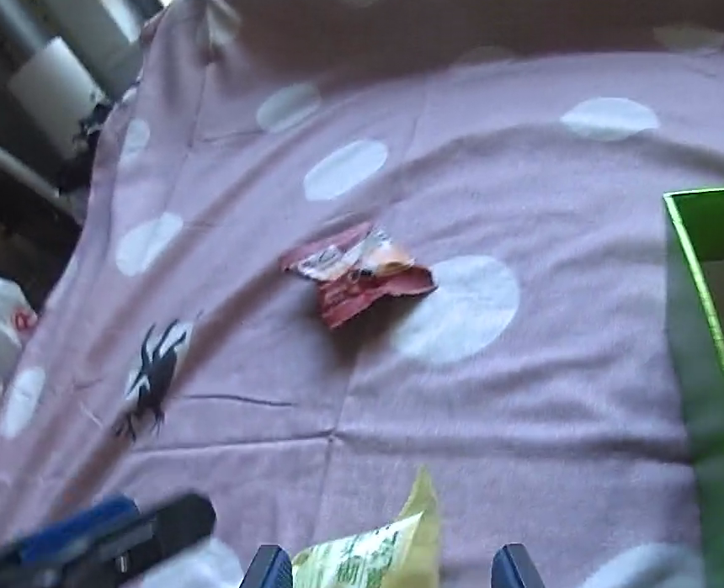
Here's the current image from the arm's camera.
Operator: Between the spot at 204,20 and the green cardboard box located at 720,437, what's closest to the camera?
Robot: the green cardboard box located at 720,437
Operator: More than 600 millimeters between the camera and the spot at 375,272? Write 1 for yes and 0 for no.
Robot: 0
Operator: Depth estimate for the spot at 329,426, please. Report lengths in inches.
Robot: ~9.7 inches
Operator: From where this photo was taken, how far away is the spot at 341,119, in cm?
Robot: ~48.0 centimeters
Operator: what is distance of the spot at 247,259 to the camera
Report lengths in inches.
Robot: ~14.9 inches
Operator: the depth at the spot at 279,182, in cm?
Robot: ~43.6 centimeters
